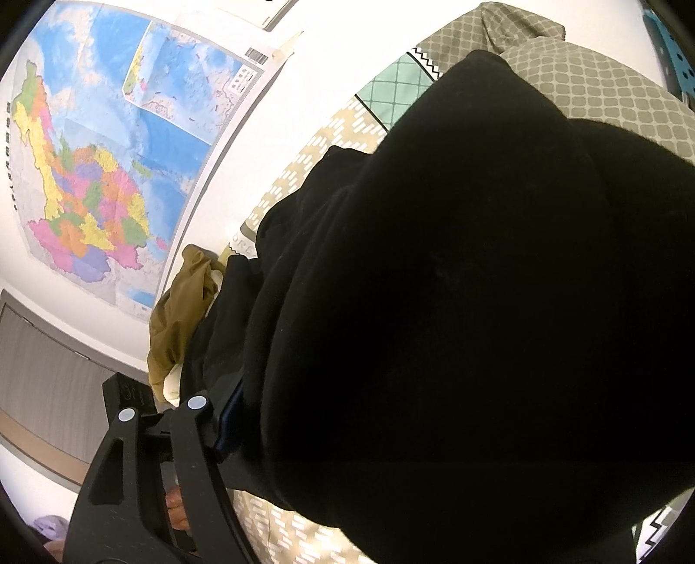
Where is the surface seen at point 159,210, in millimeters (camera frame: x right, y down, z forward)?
(-323, -130, 363)

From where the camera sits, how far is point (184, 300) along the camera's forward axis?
381 millimetres

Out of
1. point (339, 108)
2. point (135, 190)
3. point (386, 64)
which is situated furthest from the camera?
point (135, 190)

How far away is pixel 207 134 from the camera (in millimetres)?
273

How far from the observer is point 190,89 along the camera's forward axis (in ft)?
0.72

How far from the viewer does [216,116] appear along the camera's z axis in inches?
10.05

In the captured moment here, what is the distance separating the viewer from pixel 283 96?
0.792 ft

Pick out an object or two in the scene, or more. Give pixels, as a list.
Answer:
- coloured map (96, 165)

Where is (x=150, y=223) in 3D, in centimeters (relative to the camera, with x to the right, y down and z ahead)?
(-36.2, -11.4, 38.2)

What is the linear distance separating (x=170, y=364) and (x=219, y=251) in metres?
0.22

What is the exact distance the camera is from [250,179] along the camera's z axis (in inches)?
13.01

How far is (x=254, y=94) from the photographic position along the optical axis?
0.24m

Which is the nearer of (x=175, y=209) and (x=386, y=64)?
(x=386, y=64)

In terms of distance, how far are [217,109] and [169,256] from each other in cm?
32.7

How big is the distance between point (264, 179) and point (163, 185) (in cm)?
17.9

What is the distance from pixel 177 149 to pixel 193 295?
0.23 metres

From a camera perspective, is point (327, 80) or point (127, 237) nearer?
point (327, 80)

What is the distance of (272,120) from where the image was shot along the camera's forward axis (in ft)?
0.87
